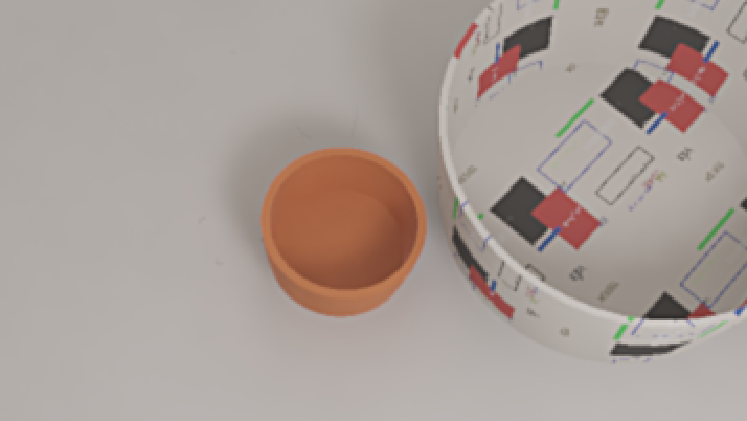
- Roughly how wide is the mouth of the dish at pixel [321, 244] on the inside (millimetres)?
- 74mm
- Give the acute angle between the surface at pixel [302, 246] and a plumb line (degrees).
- 90 deg
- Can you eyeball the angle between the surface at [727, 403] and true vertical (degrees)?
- 90 deg
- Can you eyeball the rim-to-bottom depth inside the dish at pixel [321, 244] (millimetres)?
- 31mm
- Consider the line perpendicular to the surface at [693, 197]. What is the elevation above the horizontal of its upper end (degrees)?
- 90 deg
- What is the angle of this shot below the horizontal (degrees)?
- 64 deg
